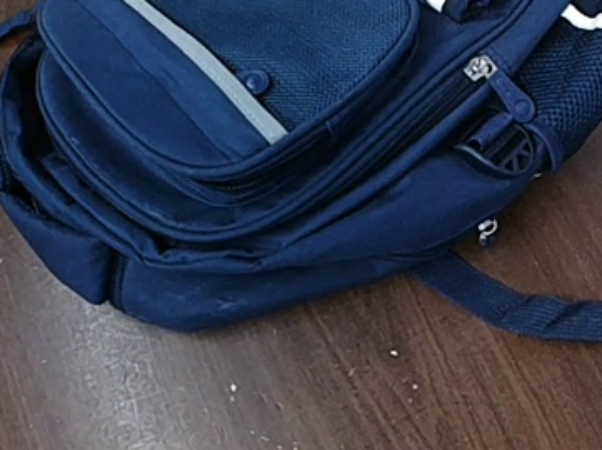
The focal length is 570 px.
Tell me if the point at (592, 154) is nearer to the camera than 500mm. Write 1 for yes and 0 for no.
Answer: 1
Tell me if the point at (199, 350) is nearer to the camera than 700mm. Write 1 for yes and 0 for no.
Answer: 1
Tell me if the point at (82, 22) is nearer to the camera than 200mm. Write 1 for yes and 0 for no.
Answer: 0
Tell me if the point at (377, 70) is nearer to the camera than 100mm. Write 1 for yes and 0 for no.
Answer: 0
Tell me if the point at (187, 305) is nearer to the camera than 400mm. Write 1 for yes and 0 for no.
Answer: 1
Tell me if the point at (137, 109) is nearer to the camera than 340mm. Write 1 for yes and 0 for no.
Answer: 1
